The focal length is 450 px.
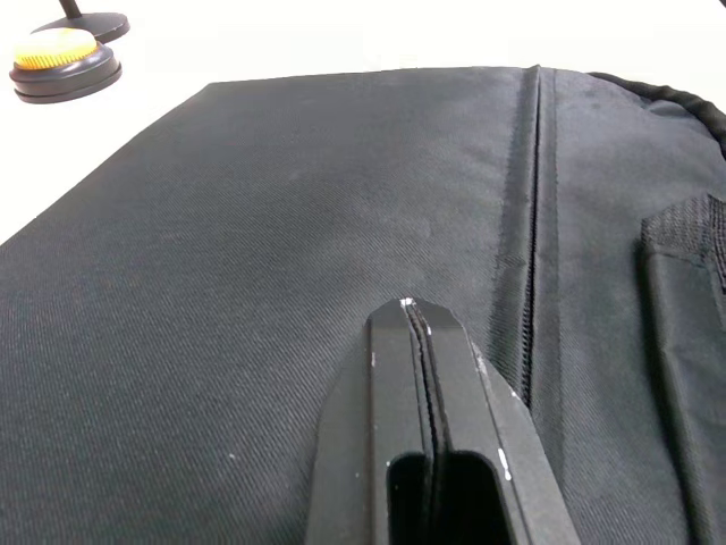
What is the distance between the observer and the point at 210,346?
108 millimetres

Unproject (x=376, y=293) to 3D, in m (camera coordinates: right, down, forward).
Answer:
(0.003, 0.007, 0.131)

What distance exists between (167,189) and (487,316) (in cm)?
12.4

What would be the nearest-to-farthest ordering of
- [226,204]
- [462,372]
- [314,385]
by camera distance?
[462,372], [314,385], [226,204]

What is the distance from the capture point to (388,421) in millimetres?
62

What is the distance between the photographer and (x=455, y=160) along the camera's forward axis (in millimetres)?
154

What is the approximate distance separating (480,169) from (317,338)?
0.08 metres

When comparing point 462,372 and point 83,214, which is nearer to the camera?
point 462,372

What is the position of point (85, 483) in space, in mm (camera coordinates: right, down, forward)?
(-55, 42, 87)

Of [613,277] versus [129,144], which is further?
[129,144]

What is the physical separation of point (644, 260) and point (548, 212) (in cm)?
2.8

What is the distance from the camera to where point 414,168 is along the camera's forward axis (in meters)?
0.15

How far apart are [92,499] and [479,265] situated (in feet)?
0.34

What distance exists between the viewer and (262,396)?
3.73 inches

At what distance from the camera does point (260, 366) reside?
4.00 inches

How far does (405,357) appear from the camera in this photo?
7.1cm

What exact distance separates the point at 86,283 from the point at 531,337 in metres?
0.13

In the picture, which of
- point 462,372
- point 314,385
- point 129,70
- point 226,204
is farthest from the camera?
point 129,70

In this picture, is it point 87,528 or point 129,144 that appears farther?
point 129,144

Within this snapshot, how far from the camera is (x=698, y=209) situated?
0.14 m

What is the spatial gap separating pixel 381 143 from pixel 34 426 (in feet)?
0.43

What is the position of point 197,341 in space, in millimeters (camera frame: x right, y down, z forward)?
(-41, 17, 110)

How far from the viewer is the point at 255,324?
0.12 m
